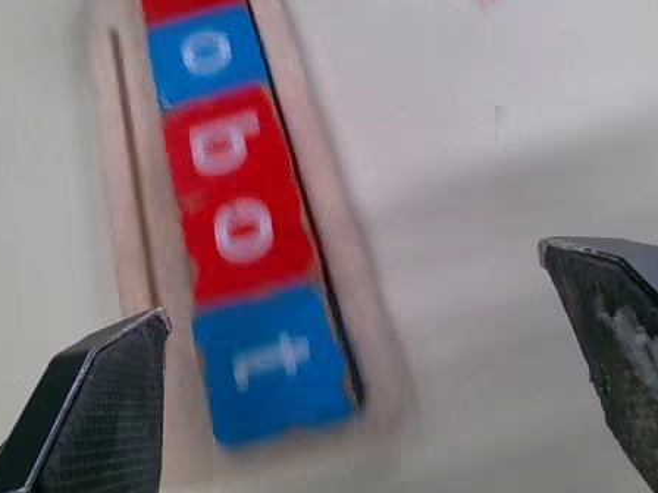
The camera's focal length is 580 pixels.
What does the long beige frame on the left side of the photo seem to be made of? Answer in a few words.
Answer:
Light wood
What is the depth value of point (241, 168)? Roughly is fine.
Answer:
14 centimeters
How far is the letter blocks at pixel (231, 191) from where the picture was taken? Roughly is fine.
Answer:
14 centimeters
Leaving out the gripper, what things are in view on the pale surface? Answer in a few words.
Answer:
Red and blue letter blocks, a tray
How far is point (403, 115) from me, looking through this camera? Roughly is fine.
Answer:
16 centimeters
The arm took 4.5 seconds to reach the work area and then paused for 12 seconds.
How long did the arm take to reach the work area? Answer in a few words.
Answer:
4.5 seconds
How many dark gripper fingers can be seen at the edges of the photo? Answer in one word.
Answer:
Two
